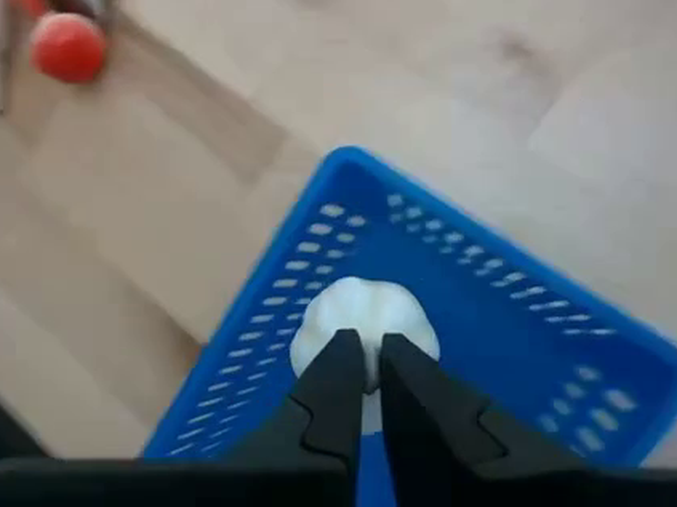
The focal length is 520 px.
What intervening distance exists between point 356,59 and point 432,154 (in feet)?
0.159

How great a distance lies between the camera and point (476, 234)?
0.458 feet

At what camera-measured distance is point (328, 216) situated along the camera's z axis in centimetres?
16.4

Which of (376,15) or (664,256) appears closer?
(664,256)

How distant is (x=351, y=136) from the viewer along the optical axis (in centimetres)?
20.5

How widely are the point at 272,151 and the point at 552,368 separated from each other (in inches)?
5.33

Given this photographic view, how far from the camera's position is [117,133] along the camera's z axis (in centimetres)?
22.9

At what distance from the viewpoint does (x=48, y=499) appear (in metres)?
0.034

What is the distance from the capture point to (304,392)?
0.246 feet

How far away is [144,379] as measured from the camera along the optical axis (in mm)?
226

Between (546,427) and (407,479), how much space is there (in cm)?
12.5

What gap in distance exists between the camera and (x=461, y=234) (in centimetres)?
14.2

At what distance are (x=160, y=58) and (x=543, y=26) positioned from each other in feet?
0.509

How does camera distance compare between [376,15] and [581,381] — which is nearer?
[581,381]

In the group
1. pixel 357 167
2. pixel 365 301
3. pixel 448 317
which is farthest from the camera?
pixel 448 317

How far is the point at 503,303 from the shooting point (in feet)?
0.619

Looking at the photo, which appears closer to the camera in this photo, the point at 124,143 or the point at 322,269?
the point at 322,269

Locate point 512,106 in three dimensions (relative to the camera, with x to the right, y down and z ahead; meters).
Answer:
(0.064, -0.054, 0.192)

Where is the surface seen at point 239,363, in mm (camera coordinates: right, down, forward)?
(-34, 37, 174)

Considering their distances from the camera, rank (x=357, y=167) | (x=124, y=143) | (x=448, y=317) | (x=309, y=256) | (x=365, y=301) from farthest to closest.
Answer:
(x=124, y=143) → (x=448, y=317) → (x=309, y=256) → (x=357, y=167) → (x=365, y=301)

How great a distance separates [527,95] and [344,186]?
0.084 metres

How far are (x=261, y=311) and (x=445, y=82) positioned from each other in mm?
110

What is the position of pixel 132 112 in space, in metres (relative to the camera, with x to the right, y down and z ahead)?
(-0.091, -0.062, 0.227)
